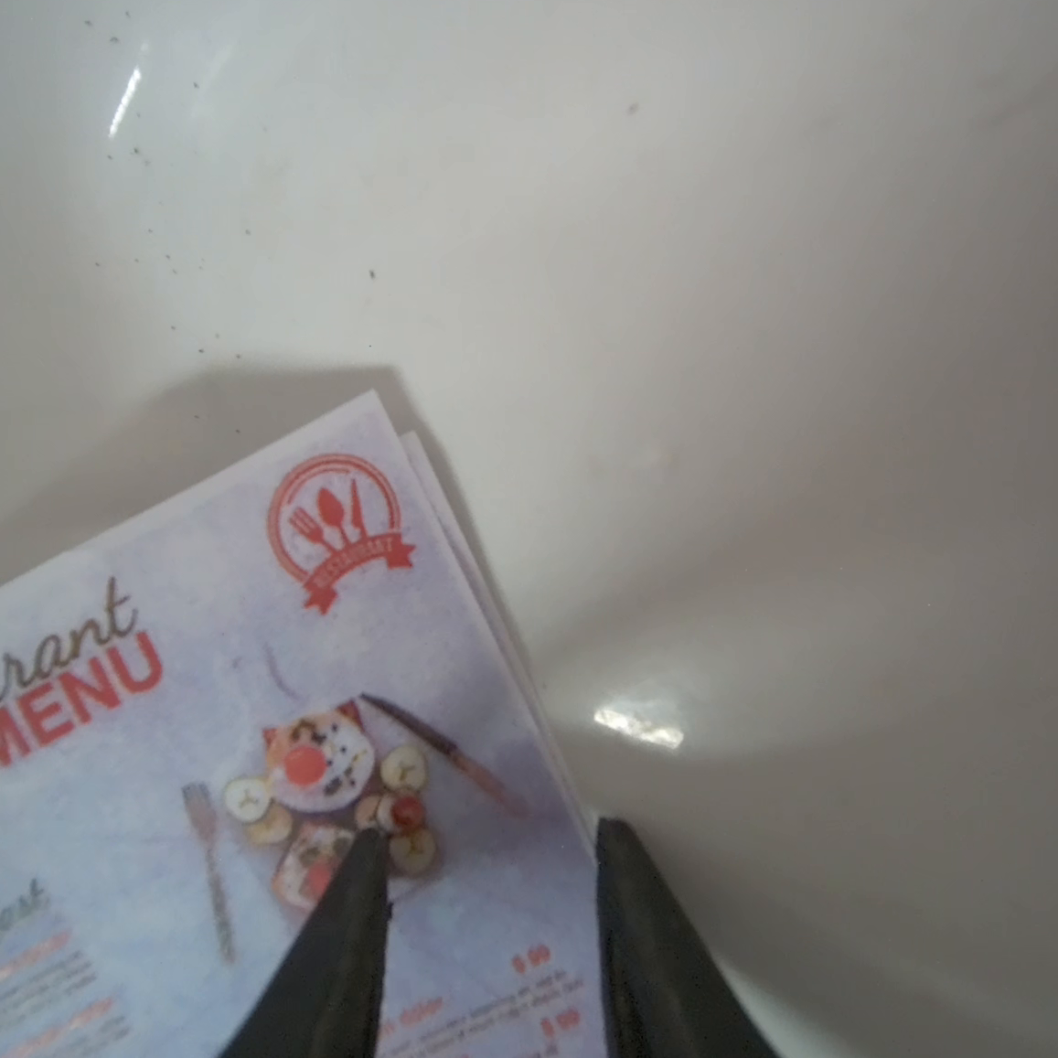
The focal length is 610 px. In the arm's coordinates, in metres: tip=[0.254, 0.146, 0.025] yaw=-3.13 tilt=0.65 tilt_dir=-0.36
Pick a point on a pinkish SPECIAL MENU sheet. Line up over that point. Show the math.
Pinkish SPECIAL MENU sheet: pixel (6, 857)
Spot straight below the gripper: (502, 862)
Gap right in the image ≈ -0.060 m
Gap up in the image ≈ 0.003 m
Image right, in the arm's axes = (cos(yaw), sin(yaw)) = (cos(-3.13), sin(-3.13)) = (-1.000, -0.012)
Image up, in the arm's axes = (-sin(yaw), cos(yaw)) = (0.012, -1.000)
Move = gap right * image right + gap up * image up = -0.060 * (-1.000, -0.012) + 0.003 * (0.012, -1.000) = (0.060, -0.002) m
Target = tip + move = (0.254, 0.146) + (0.060, -0.002) = (0.314, 0.144) m
Length of the move = sqrt(0.060^2 + (-0.002)^2) = 0.060 m
Lined up already (within 0.02 m)? 0.060 >= 0.02, so no
